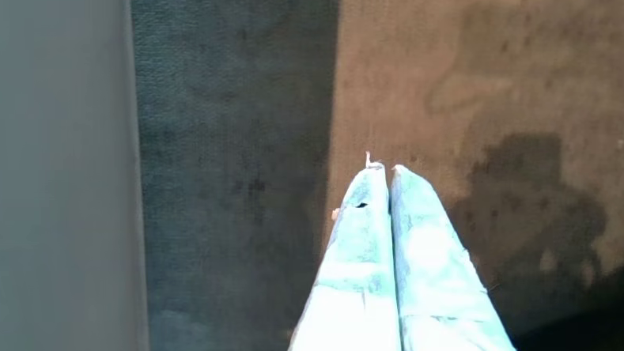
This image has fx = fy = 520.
<question>I need to know if the spot at [119, 177] is closer than 20 inches to the camera.
(A) Yes
(B) No</question>
<answer>A</answer>
<question>I need to know if the spot at [621, 244] is closer than 30 inches to the camera.
(A) No
(B) Yes</question>
<answer>B</answer>
<question>I need to know if the spot at [531, 164] is closer than 10 inches to the camera.
(A) Yes
(B) No</question>
<answer>B</answer>
